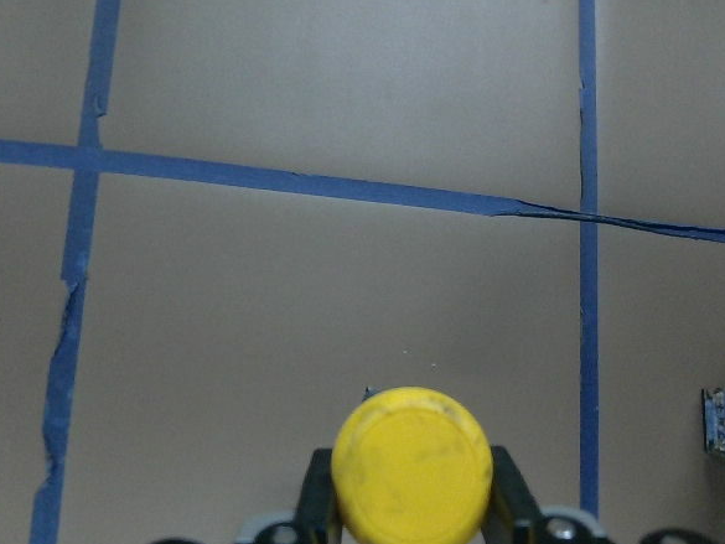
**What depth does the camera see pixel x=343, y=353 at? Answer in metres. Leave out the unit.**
0.258

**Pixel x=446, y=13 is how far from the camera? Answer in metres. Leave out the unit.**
0.290

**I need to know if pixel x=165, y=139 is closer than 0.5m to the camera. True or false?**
True

